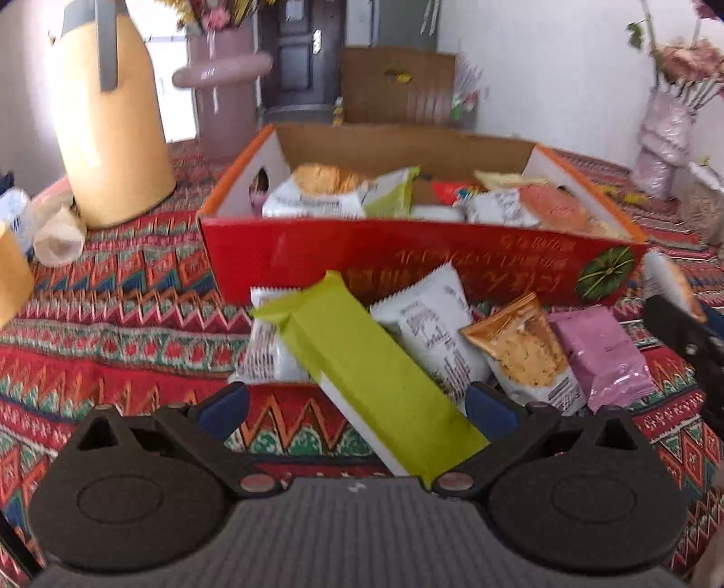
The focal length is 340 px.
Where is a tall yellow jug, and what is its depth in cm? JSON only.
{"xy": [109, 127], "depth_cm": 24.4}
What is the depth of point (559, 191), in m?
0.271
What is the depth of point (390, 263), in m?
0.197
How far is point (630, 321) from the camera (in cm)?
22.2
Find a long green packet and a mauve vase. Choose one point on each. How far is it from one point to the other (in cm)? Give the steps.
Long green packet: at (376, 376), depth ≈ 14.9 cm
Mauve vase: at (226, 91), depth ≈ 37.2 cm
Difference in the image plane ≈ 37.2 cm
Depth difference = 37.2 - 14.9 = 22.3 cm
Total distance = √(difference in the image plane² + depth difference²) = √(37.2² + 22.3²) = 43.4 cm
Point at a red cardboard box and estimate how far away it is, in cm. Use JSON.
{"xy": [407, 263], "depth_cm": 19.8}
